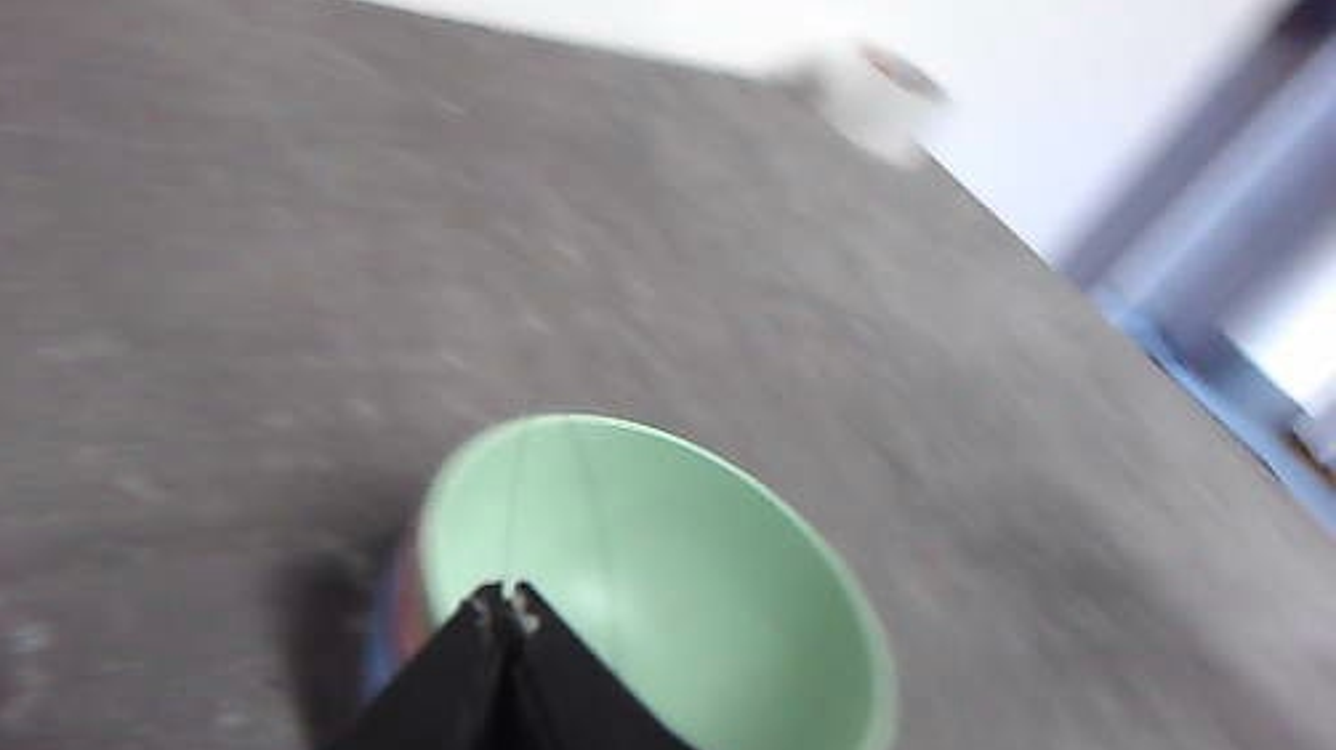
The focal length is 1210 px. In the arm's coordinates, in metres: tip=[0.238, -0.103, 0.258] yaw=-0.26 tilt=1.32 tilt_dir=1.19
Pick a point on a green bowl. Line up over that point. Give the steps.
Green bowl: at (682, 570)
Where the gripper would land: below the picture
Gap right in the picture ≈ 0.145 m
Gap up in the picture ≈ 0.228 m
Picture right, in the arm's axes = (cos(yaw), sin(yaw)) = (cos(-0.26), sin(-0.26)) = (0.966, -0.257)
Picture up, in the arm's axes = (-sin(yaw), cos(yaw)) = (0.257, 0.966)
Move = gap right × picture right + gap up × picture up = 0.145 × (0.966, -0.257) + 0.228 × (0.257, 0.966) = (0.199, 0.183) m
Target = tip + move = (0.238, -0.103) + (0.199, 0.183) = (0.437, 0.080) m
Length of the move = √(0.199² + 0.183²) = 0.270 m
Lined up to begin with (within 0.02 m)? 0.270 ≥ 0.02, so no
